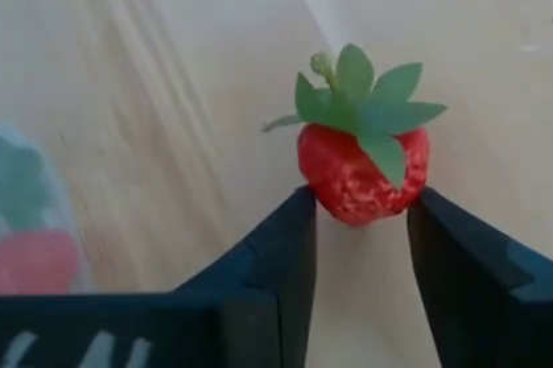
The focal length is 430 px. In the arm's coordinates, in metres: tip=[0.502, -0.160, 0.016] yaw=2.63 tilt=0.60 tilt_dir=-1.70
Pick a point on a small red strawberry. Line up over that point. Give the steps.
Small red strawberry: at (362, 162)
Spot straight below the gripper: (366, 203)
Gap right in the picture ≈ 0.002 m
Gap up in the picture ≈ 0.009 m
Picture right, in the arm's axes = (cos(yaw), sin(yaw)) = (cos(2.63), sin(2.63)) = (-0.872, 0.490)
Picture up, in the arm's axes = (-sin(yaw), cos(yaw)) = (-0.490, -0.872)
Move = gap right × picture right + gap up × picture up = 0.002 × (-0.872, 0.490) + 0.009 × (-0.490, -0.872) = (-0.006, -0.007) m
Target = tip + move = (0.502, -0.160) + (-0.006, -0.007) = (0.496, -0.167) m
Length of the move = √((-0.006)² + (-0.007)²) = 0.009 m
Lined up before the move (within 0.02 m)? 0.009 < 0.02, so yes
